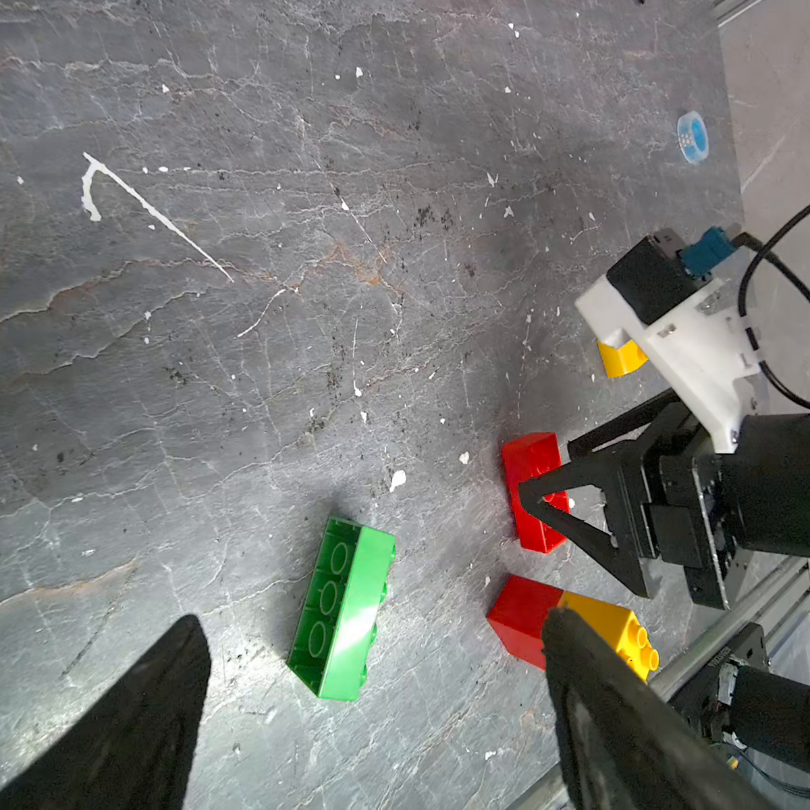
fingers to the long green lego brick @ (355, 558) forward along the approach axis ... 8 centimeters
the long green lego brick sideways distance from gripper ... 1 centimeter left
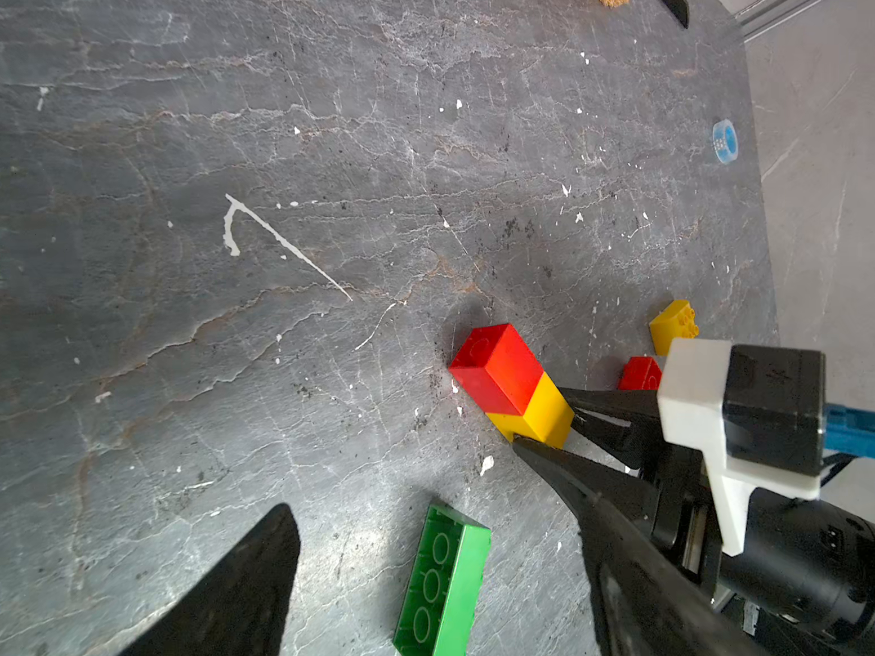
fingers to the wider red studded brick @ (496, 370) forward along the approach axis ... 11 centimeters
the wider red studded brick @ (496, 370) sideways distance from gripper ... 3 centimeters right
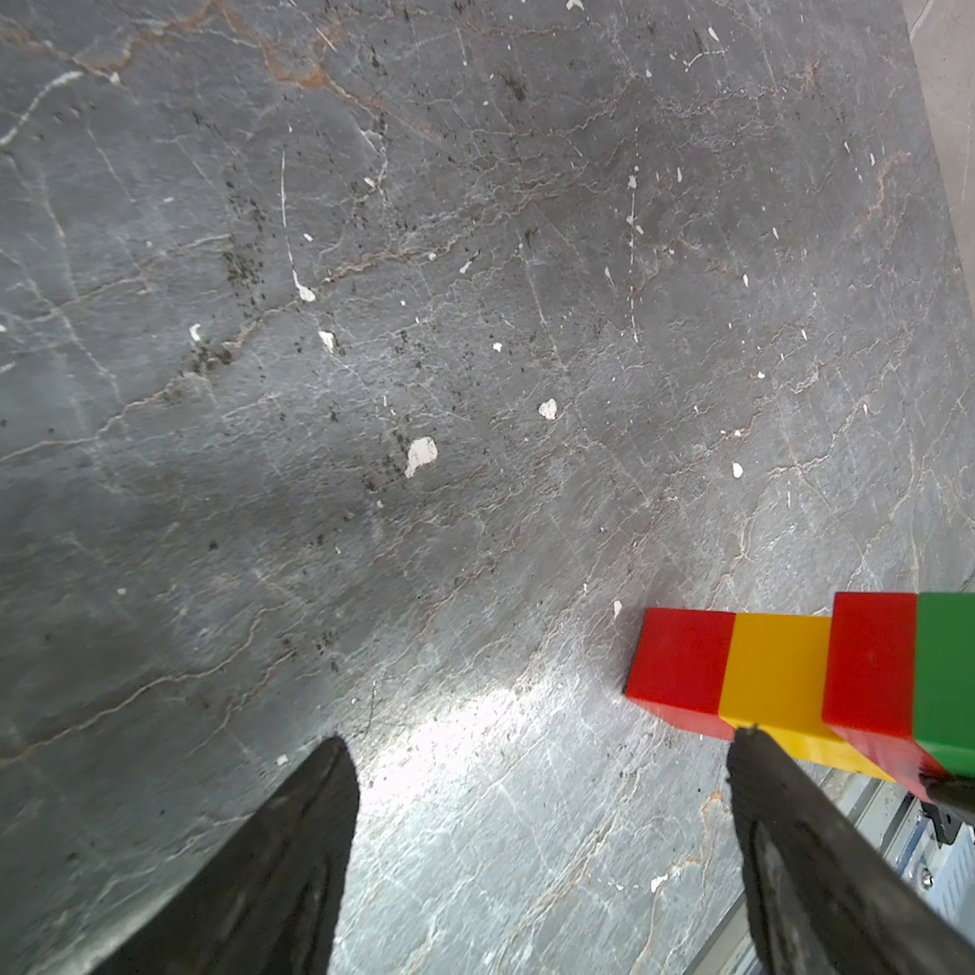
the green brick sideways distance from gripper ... 8 centimeters right
